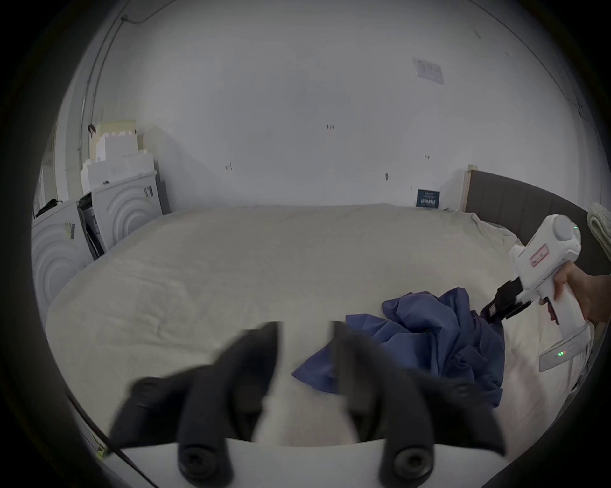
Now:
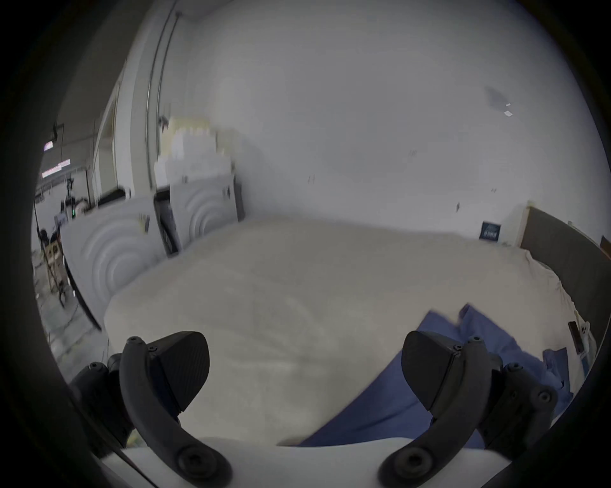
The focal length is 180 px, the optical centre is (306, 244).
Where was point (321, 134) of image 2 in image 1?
[236, 118]
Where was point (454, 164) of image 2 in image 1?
[380, 130]
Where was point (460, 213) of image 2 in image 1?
[391, 183]
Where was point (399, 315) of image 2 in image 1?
[301, 289]
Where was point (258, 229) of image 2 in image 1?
[178, 224]
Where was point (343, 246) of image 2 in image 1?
[257, 227]
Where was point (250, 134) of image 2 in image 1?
[172, 129]
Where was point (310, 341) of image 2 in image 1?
[185, 326]
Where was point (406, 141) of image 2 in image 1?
[324, 113]
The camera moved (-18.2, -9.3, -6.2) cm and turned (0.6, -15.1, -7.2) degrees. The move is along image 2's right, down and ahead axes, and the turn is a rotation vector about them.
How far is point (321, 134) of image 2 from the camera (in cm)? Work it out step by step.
In image 1: (236, 118)
Lens distortion: too large to triangulate
Estimated depth: about 102.9 cm
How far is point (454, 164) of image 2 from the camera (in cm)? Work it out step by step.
In image 1: (380, 130)
Lens distortion: too large to triangulate
Estimated depth: about 77.1 cm
